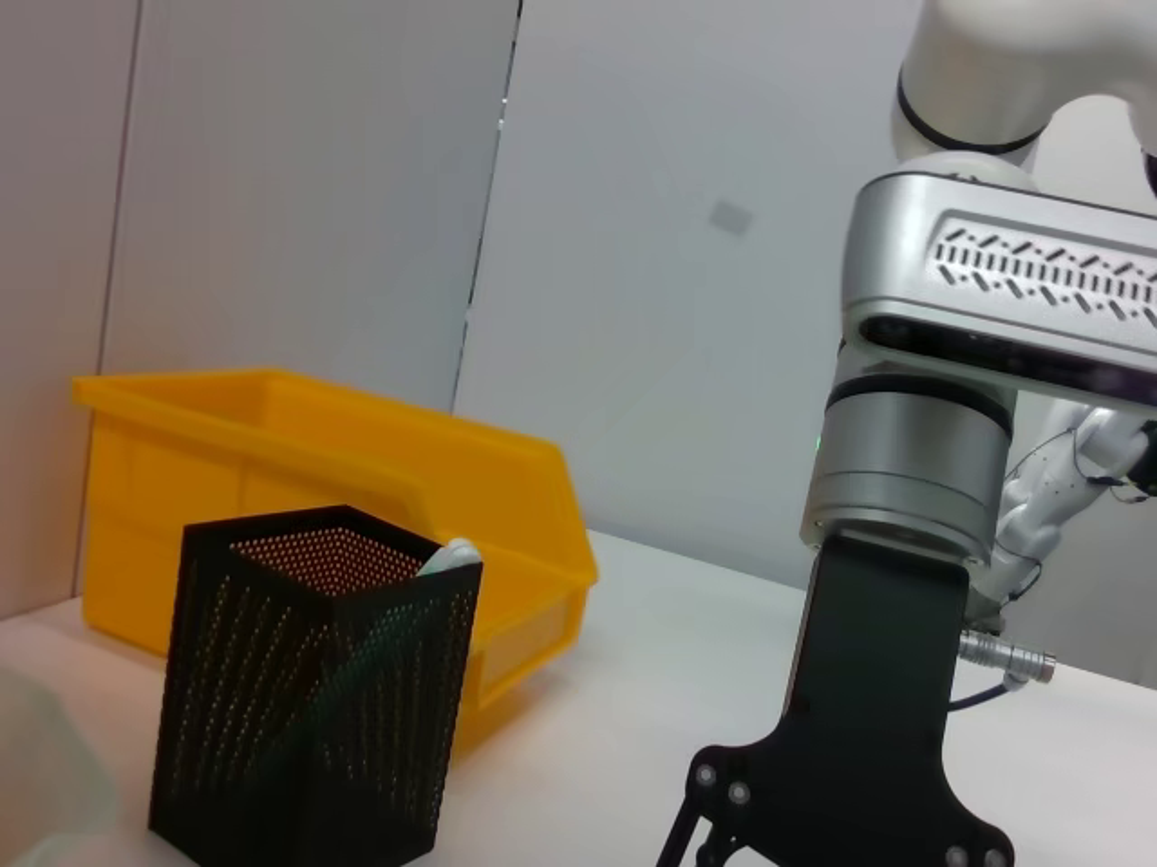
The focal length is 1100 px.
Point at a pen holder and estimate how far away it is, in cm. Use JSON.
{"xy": [319, 658], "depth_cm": 32.7}
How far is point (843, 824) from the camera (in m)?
0.284
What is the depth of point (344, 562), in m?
0.414
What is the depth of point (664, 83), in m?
0.853
